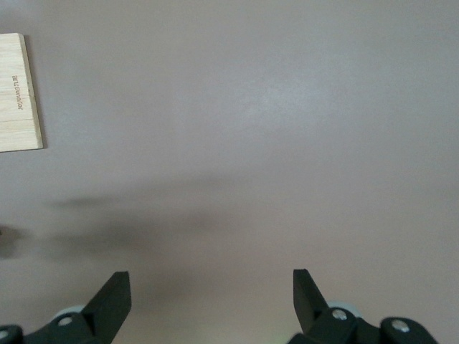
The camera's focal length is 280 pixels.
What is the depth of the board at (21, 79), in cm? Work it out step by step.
Real span ≈ 23.9 cm
Endpoints: (21, 35), (21, 150)
Apparent span = 150 - 35 = 115 px
Distance from the camera = focal length · real span / apparent span = 280 · 23.9 / 115 = 58.2 cm
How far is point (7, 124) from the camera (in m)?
0.59
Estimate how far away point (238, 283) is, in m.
0.65
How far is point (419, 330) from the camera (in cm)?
9.1
